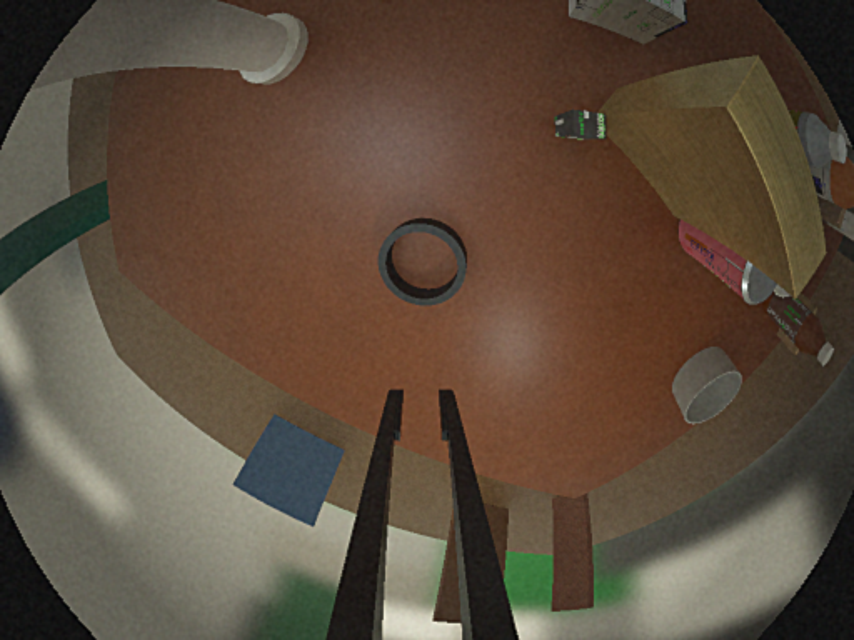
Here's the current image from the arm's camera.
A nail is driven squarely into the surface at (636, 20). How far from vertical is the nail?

90°

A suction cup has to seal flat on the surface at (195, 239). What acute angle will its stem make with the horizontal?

90°

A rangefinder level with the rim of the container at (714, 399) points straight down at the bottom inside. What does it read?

2.2 inches

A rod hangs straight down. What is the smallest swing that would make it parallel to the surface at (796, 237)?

90°

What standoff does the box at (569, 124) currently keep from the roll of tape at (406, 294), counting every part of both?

5.6 inches

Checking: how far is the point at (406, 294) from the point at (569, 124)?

9.2 inches

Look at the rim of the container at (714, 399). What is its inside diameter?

4.5 inches

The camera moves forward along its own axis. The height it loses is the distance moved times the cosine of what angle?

36°

